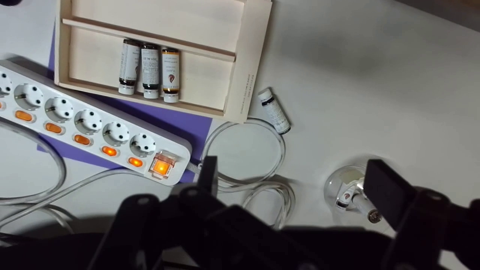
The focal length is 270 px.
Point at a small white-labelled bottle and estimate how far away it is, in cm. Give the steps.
Pixel: (275, 113)
Opposite edges: (262, 90), (286, 133)
Span in pixels = sqrt((286 - 262)^2 + (133 - 90)^2) = 49 px
Real span: about 8.1 cm
Distance = focal length * real span / span in pixels = 270 * 8.1 / 49 = 44.6 cm
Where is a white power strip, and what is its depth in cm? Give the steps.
Pixel: (52, 110)
Opposite edges: (78, 148), (98, 101)
Span in pixels = sqrt((98 - 78)^2 + (148 - 101)^2) = 51 px
Real span: about 7.8 cm
Distance = focal length * real span / span in pixels = 270 * 7.8 / 51 = 41.3 cm
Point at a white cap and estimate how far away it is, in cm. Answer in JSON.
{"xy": [170, 98], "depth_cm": 42.3}
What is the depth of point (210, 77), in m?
0.439
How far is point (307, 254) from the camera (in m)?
0.074
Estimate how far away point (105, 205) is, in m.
0.491
